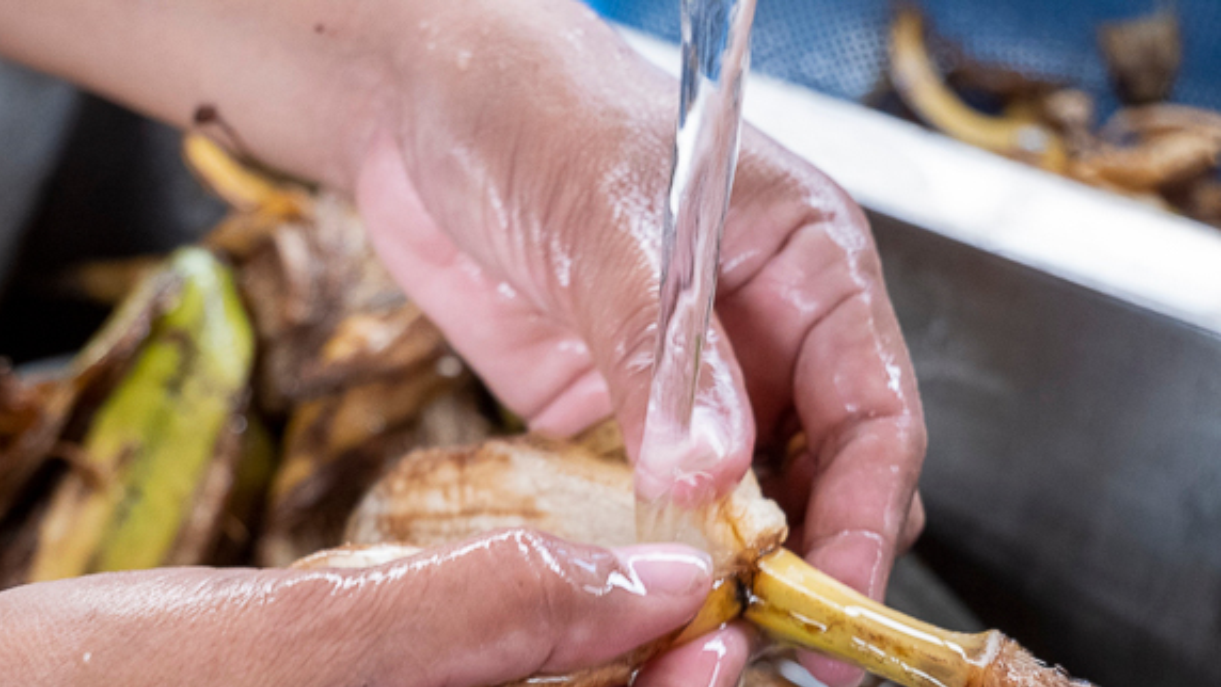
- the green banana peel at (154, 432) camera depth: 450mm
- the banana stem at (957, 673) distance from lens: 288mm
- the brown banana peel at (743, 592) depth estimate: 309mm
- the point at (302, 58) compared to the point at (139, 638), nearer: the point at (139, 638)
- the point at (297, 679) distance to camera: 269mm
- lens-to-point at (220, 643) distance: 270mm
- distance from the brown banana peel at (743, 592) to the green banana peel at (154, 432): 191mm
